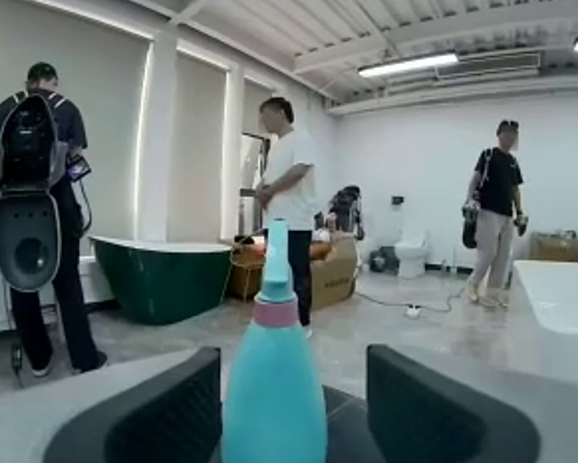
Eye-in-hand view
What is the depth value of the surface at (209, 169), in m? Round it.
3.31 m
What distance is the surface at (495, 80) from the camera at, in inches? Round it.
126 in
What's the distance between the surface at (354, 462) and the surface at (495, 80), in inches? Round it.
180 in
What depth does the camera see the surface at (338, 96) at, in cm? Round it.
461 cm
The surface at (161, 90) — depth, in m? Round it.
2.66 m
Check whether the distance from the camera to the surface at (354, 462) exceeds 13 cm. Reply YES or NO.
YES
